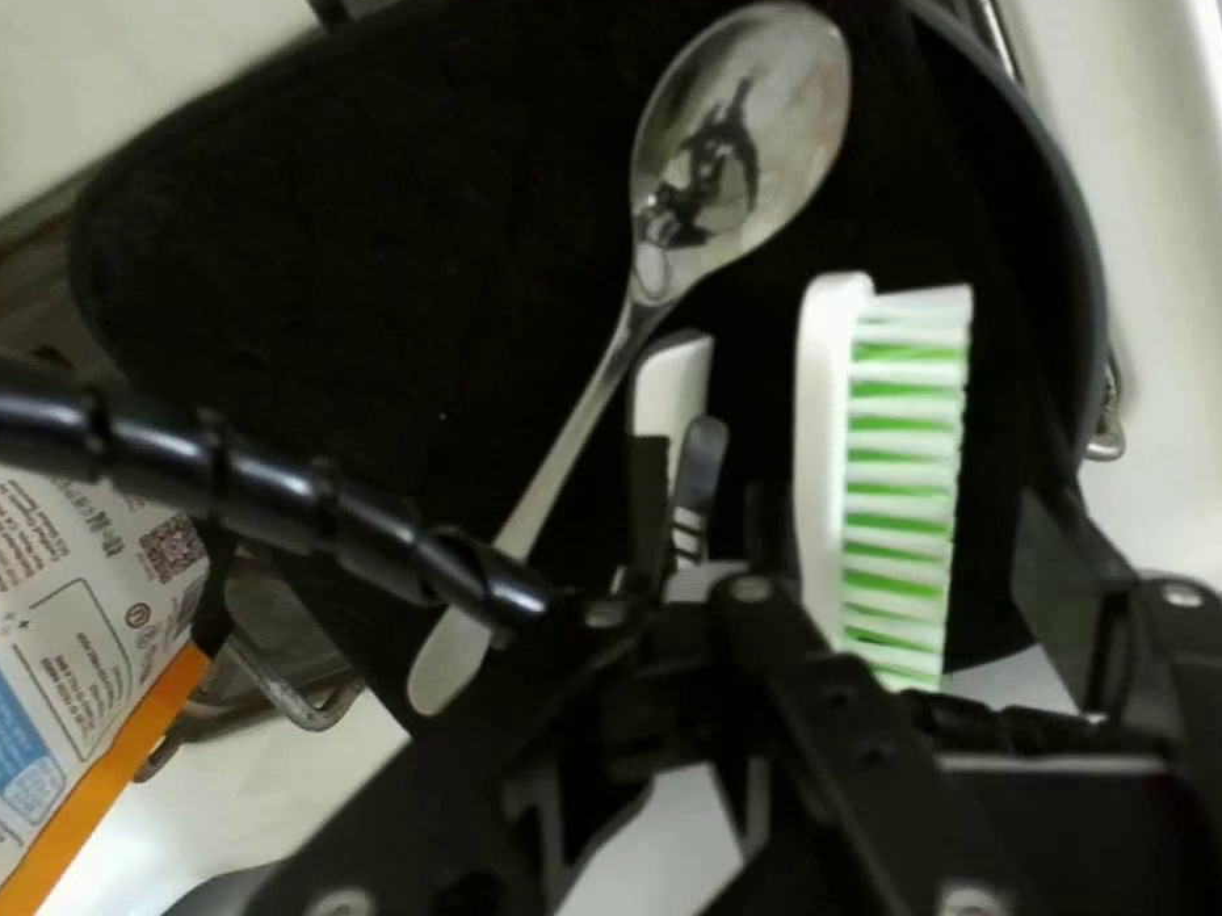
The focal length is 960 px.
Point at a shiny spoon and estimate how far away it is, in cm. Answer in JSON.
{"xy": [743, 129], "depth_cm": 17.3}
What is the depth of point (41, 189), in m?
0.32
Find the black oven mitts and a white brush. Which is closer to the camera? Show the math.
Black oven mitts: at (314, 272), depth: about 18.9 cm
White brush: at (819, 458), depth: about 16.5 cm
Compare the depths: 16.5 < 18.9
Closer: white brush
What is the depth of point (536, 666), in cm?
10.8
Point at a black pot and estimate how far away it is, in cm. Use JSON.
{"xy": [1070, 235], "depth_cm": 17.5}
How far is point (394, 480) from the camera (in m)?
0.21
